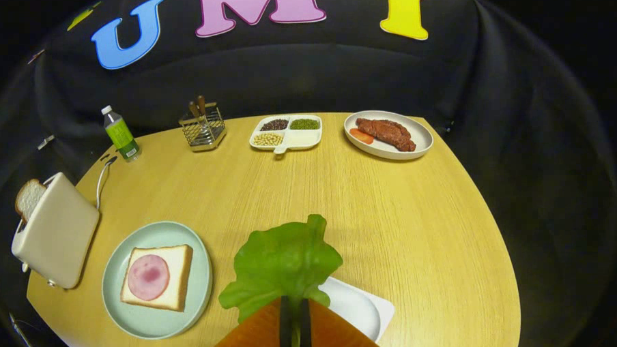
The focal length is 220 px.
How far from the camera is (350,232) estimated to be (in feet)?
0.968

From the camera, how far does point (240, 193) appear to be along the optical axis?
1.221ft

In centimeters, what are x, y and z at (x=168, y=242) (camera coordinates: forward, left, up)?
(27.7, 21.4, -11.1)

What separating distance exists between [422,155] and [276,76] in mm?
467

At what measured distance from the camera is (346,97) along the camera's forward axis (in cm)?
66.0

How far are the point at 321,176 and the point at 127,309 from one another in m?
0.407

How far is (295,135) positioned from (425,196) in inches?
11.83

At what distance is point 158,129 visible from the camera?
2.257 ft

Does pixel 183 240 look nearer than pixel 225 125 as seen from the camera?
Yes

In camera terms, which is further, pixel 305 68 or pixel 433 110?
pixel 433 110

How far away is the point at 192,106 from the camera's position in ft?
1.274

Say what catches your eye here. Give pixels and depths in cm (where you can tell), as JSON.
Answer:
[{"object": "pale green plate", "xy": [125, 311], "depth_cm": 17.1}, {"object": "white tray", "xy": [364, 308], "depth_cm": 19.1}, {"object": "open bread", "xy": [177, 277], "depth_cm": 21.3}, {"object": "green-labelled bottle", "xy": [120, 134], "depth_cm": 46.7}, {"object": "toaster", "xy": [58, 230]}, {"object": "wooden table", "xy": [415, 230], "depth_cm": 29.0}]

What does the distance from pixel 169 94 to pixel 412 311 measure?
0.863 meters

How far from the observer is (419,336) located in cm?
16.2

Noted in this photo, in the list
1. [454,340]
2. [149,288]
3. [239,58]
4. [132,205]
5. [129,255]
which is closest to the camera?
[454,340]

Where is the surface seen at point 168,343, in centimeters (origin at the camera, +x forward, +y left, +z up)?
(15.4, 17.5, -23.1)

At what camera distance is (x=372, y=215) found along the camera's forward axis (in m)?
0.318

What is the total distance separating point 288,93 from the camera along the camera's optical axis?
2.117 feet
